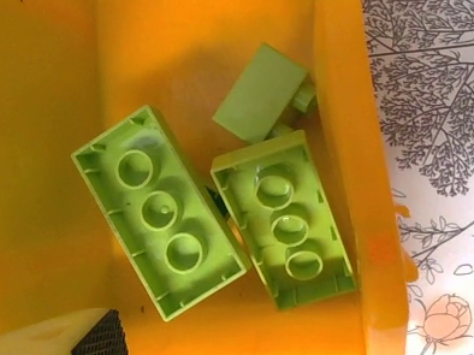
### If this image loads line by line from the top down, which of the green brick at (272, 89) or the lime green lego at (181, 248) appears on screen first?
the green brick

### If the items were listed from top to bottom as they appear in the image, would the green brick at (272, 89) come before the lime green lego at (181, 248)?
yes

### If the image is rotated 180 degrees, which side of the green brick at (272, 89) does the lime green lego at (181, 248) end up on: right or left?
right

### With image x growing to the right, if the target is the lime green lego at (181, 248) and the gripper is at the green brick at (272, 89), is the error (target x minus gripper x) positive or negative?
negative

